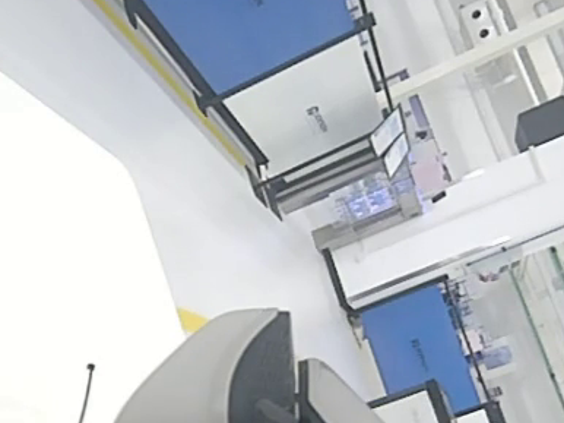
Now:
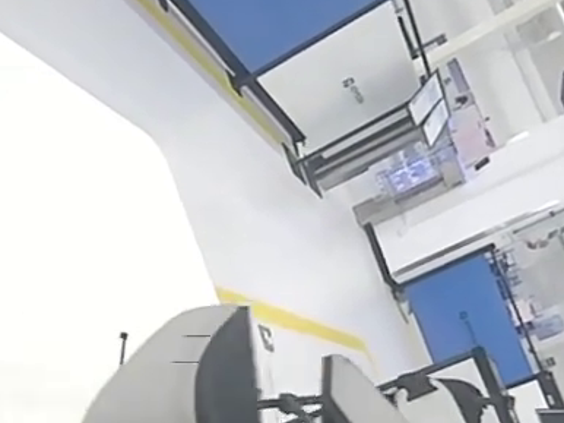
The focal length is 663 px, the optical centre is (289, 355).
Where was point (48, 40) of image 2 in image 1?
[15, 51]
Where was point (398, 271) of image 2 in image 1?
[354, 297]
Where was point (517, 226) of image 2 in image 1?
[470, 259]
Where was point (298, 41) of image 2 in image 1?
[265, 68]
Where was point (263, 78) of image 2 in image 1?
[229, 100]
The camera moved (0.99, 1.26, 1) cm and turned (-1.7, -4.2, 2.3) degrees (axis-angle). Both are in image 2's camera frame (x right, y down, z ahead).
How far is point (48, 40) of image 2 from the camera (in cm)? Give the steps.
In image 1: (15, 51)
Lens distortion: small
Corrected for the turn = (15, 51) rotated by (1.7, 4.2, -2.3) degrees = (55, 46)
Disparity in x = 55 - 48 = 7 px, too small to triangulate
Estimated depth ≈ 162.7 cm
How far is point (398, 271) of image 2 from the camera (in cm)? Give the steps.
In image 1: (354, 297)
Lens distortion: small
Corrected for the turn = (354, 297) rotated by (1.7, 4.2, -2.3) degrees = (401, 273)
Disparity in x = 401 - 398 = 3 px, too small to triangulate
Estimated depth ≈ 382.3 cm
